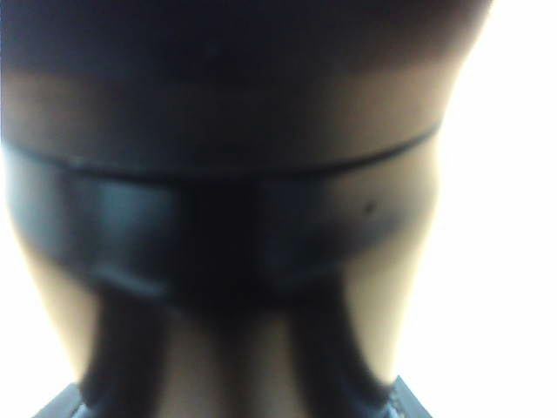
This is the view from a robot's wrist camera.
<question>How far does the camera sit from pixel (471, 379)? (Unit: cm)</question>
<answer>21 centimetres.</answer>
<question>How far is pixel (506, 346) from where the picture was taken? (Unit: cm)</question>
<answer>Its depth is about 23 centimetres.</answer>
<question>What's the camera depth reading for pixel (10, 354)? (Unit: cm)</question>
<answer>22 centimetres.</answer>
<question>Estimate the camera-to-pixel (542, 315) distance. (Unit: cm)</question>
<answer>Pixel (542, 315) sits about 24 centimetres away.</answer>
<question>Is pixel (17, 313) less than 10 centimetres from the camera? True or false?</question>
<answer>False</answer>
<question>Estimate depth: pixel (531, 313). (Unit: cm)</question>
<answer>I'd estimate 25 centimetres.</answer>
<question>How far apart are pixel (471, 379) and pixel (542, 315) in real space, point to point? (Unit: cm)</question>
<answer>Around 7 centimetres.</answer>
